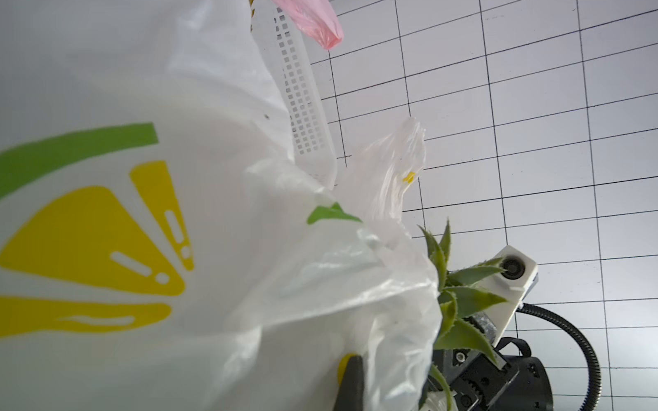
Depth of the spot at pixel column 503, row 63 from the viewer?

It's 52.6 cm away.

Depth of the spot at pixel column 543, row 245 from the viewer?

It's 53.0 cm away.

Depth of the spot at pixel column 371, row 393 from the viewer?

It's 7.3 cm away.

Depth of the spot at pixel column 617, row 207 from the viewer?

It's 47.8 cm away.

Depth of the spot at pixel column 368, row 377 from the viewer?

It's 8.0 cm away.

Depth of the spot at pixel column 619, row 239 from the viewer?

It's 48.1 cm away.

